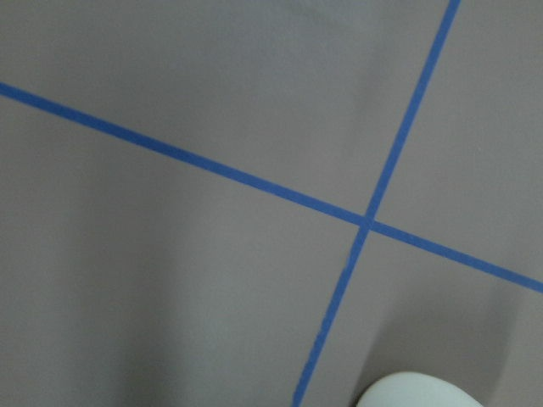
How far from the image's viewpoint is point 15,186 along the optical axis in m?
0.326

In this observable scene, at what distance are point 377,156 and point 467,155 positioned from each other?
8.8cm

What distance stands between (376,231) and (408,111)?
11.4cm

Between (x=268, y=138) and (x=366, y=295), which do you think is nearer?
(x=268, y=138)

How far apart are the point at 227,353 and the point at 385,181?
0.214 meters

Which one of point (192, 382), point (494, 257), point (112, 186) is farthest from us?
point (494, 257)

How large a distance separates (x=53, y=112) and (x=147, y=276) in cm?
15.9

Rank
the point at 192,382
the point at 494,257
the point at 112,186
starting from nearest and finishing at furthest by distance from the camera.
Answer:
1. the point at 112,186
2. the point at 192,382
3. the point at 494,257

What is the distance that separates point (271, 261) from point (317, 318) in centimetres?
7.0

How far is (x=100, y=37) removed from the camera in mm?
323

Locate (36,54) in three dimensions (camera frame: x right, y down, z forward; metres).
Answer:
(-0.192, -0.120, 0.318)

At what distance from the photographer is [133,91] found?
1.082 ft

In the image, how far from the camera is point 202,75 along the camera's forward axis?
33.5cm

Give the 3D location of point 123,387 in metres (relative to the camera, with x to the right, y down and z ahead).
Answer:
(-0.134, 0.166, 0.352)

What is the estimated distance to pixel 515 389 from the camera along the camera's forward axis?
0.398 m

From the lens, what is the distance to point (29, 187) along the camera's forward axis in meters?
0.327

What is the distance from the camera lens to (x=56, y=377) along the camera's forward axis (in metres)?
0.344

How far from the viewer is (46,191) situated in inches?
12.95

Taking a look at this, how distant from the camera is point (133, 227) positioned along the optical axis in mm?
340

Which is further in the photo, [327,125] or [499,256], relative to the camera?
[499,256]

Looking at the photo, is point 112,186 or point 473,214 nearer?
point 112,186

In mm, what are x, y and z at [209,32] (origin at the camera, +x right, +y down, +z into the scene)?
(-53, -144, 333)

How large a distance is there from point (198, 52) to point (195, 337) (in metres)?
0.251
